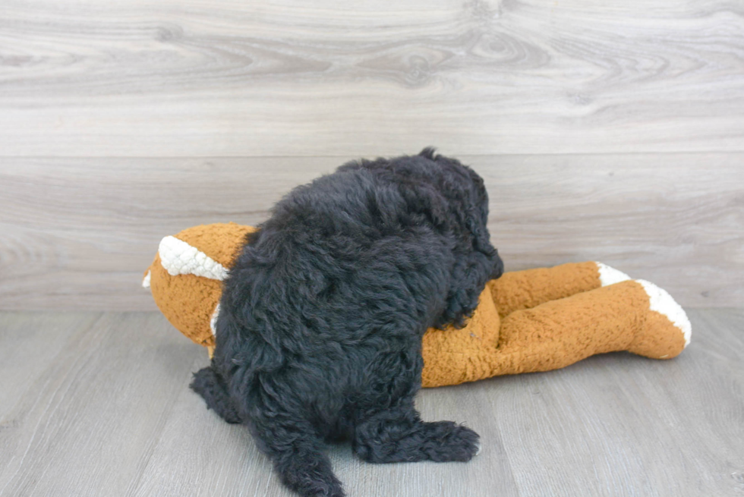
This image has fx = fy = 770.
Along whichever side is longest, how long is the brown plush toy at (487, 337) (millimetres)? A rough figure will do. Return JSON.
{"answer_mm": 560}

